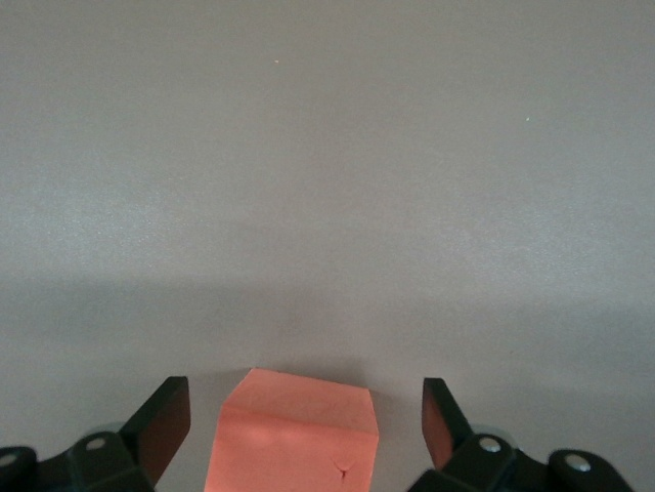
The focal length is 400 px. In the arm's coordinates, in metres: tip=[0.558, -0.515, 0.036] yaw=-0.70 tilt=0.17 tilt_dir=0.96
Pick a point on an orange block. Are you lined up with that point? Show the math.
Orange block: at (292, 433)
Where the gripper would land: (305, 400)
Gap right in the image: about -0.003 m
Gap up in the image: about -0.005 m
Image right, in the arm's axes = (cos(yaw), sin(yaw)) = (cos(-0.70), sin(-0.70)) = (0.765, -0.644)
Image up, in the arm's axes = (-sin(yaw), cos(yaw)) = (0.644, 0.765)
Move = gap right * image right + gap up * image up = -0.003 * (0.765, -0.644) + (-0.005) * (0.644, 0.765) = (-0.006, -0.002) m
New position = tip + move = (0.558, -0.515) + (-0.006, -0.002) = (0.552, -0.517) m
Length of the move = sqrt((-0.006)^2 + (-0.002)^2) = 0.006 m
Lined up (within 0.02 m)? 0.006 < 0.02, so yes
